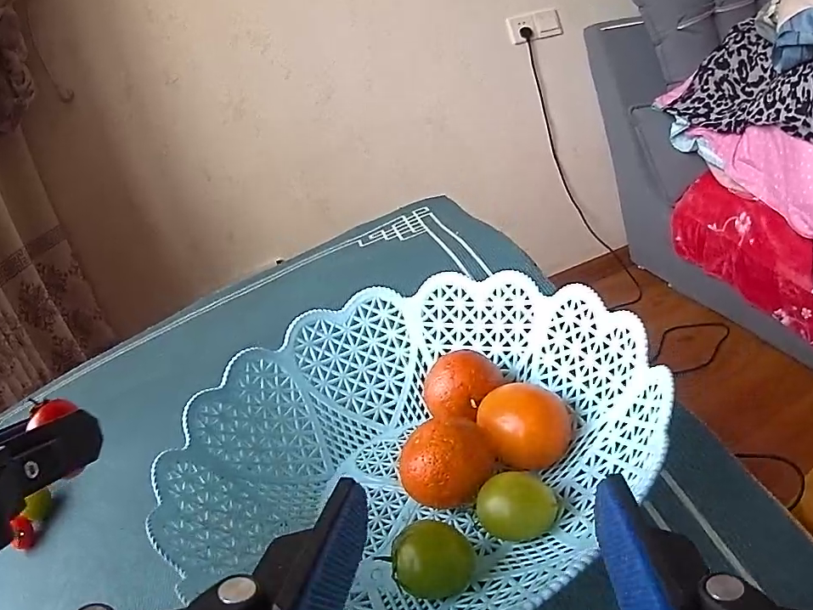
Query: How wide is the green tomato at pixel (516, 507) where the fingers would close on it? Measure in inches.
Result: 1.1 inches
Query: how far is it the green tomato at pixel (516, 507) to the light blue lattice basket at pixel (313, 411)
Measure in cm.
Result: 13.5 centimeters
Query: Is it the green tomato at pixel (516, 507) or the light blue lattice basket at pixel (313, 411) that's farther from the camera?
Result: the light blue lattice basket
